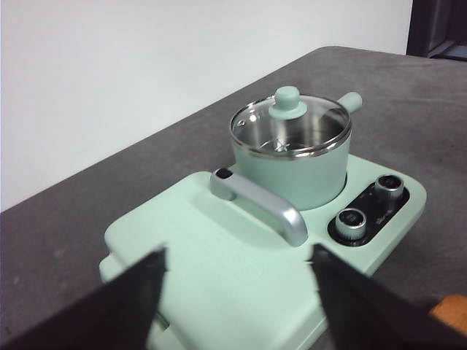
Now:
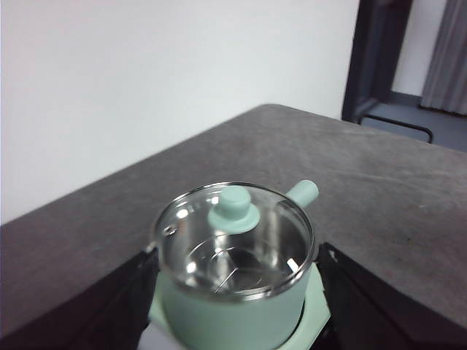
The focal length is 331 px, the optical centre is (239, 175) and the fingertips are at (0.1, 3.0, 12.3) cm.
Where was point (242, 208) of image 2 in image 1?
[292, 100]
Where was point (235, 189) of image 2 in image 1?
[287, 87]
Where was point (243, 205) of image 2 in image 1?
[293, 98]
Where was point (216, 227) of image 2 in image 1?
[274, 117]
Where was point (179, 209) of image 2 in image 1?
[250, 115]
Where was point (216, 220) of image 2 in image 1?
[274, 113]
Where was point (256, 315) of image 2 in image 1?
[307, 170]
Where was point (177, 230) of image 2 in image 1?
[247, 122]
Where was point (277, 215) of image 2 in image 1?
[323, 114]
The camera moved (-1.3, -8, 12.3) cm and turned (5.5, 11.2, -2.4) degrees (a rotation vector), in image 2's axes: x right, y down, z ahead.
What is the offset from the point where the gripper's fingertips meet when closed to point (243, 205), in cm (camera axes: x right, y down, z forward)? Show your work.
Match in image 1: (293, 98)
Lens distortion: small
Corrected for the turn = (293, 98) rotated by (-5.5, -11.2, 2.4) degrees = (230, 133)
Shift in y = 133 - 205 = -72 px
Pixels from centre = 133 - 175 = -42 px
Depth = (focal length * move down - pixels from centre * move ahead) / shift = (331 * (-8) - (-42) * 12.3) / (-72) = (-2648 - (-516.6)) / (-72) = -2131.4 / (-72) = 29.6 cm
Right of the camera = (x - centre x) * depth / focal length = (243 - 239) * 29.6 / 331 = 0.4 cm
Down from the camera = (y - centre y) * depth / focal length = (205 - 175) * 29.6 / 331 = 2.7 cm
Offset = (right, down, depth) - fingertips = (0.4, 2.7, 29.6) - (0.1, 3.0, 12.3) = (0.3, -0.3, 17.3) cm
Would closing now pinch that exact spot? no
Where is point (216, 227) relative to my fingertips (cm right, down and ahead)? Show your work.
Match in image 1: (274, 117)
Lens distortion: small
Corrected for the turn = (274, 117) rotated by (-5.5, -11.2, 2.4) degrees = (211, 150)
Shift in y = 150 - 227 = -77 px
Pixels from centre = 150 - 175 = -25 px
Depth = (focal length * move down - pixels from centre * move ahead) / shift = (331 * (-8) - (-25) * 12.3) / (-77) = (-2648 - (-307.5)) / (-77) = -2340.5 / (-77) = 30.4 cm
Right of the camera = (x - centre x) * depth / focal length = (216 - 239) * 30.4 / 331 = -2.1 cm
Down from the camera = (y - centre y) * depth / focal length = (227 - 175) * 30.4 / 331 = 4.8 cm
Offset = (right, down, depth) - fingertips = (-2.1, 4.8, 30.4) - (0.1, 3.0, 12.3) = (-2.2, 1.8, 18.1) cm
Would closing now pinch that exact spot? no
